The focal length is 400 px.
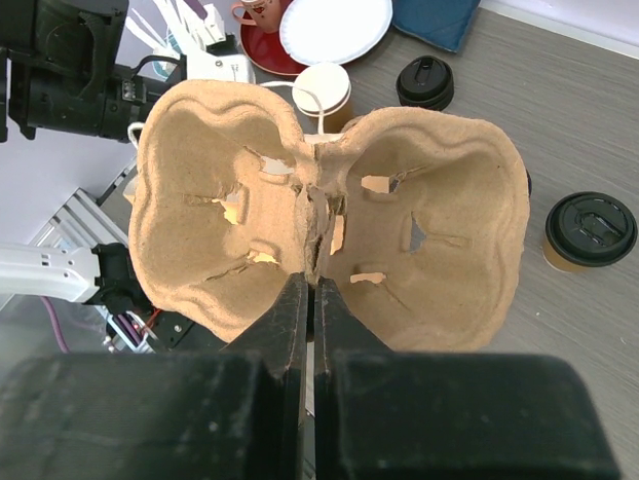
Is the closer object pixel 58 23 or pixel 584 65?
pixel 58 23

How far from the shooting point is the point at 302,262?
5.44 inches

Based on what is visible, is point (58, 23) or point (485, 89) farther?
point (485, 89)

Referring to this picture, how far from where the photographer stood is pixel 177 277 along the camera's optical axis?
0.192m

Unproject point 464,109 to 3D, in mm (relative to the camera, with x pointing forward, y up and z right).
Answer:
(643, 210, 234)

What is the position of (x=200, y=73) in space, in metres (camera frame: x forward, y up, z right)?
(0.286, 0.119, -0.085)

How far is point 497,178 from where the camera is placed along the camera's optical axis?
0.554ft

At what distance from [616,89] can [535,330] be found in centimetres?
38.2

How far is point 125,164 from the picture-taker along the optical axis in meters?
0.868

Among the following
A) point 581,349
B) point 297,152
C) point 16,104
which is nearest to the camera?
point 297,152

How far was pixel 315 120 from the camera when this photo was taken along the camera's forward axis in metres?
0.619

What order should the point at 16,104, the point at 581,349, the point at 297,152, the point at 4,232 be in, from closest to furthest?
the point at 297,152 < the point at 16,104 < the point at 581,349 < the point at 4,232

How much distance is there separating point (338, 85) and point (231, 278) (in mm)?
479

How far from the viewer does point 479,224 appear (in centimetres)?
17.9

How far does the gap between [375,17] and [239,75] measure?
0.527 m

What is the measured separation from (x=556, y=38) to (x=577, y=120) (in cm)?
15.8

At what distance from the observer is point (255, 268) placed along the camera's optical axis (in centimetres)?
19.8

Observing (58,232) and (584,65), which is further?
(58,232)

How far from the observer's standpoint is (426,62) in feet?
2.090

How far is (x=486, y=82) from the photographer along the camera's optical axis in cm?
64.9

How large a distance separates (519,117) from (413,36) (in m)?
0.246

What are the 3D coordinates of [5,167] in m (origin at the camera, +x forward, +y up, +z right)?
(0.694, 0.127, -0.548)

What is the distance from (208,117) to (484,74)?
2.048ft
